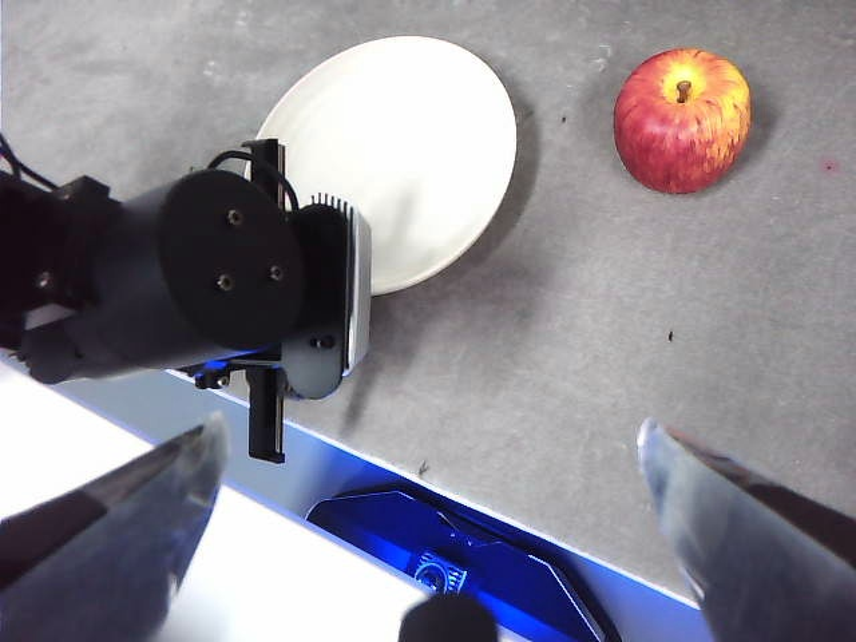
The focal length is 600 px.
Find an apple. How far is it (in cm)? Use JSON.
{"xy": [682, 106], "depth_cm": 31.1}
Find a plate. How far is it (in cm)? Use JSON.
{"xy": [399, 127], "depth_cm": 44.3}
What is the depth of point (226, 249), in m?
0.189
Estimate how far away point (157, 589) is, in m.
0.103
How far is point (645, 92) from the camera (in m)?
0.321
